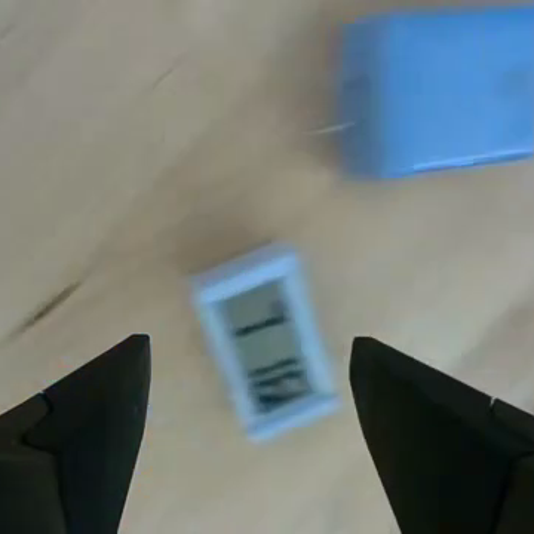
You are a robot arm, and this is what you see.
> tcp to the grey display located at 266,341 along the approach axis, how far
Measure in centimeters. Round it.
About 5 centimeters.
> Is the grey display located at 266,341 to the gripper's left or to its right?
Right.
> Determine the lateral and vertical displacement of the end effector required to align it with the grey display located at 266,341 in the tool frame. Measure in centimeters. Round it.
1 centimeter right, 2 centimeters down.
